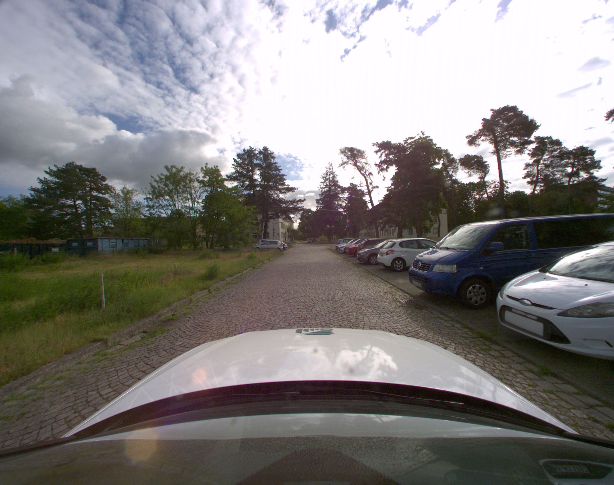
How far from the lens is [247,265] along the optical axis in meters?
12.7

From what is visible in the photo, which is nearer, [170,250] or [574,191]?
[170,250]

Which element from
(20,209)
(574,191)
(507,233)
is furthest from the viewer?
(20,209)

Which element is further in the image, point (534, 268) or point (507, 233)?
point (507, 233)

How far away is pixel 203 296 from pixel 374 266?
340 inches

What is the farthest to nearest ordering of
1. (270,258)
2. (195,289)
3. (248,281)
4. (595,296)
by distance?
(270,258) > (248,281) > (195,289) > (595,296)

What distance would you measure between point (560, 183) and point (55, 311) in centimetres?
6896

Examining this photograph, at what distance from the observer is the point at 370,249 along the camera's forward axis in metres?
13.4

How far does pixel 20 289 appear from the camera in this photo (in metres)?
6.05

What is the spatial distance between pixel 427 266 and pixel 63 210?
64.8 meters

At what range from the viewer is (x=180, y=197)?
28.6 metres

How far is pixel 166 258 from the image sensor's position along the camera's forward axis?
19176mm

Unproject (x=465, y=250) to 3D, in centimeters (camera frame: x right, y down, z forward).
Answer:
(343, 21, 509)

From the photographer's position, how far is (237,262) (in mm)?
13054

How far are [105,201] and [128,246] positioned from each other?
36.3 metres

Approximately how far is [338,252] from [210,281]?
18422 mm

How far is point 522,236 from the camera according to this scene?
16.8ft

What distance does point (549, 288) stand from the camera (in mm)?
3197

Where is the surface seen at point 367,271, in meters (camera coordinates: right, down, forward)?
(2.62, 1.42, 10.76)

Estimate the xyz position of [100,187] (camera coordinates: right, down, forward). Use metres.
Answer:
(-50.08, -12.52, 54.56)

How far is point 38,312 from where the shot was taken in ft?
13.4

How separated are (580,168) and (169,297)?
65.6m

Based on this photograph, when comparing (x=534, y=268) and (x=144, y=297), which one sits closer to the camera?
(x=534, y=268)
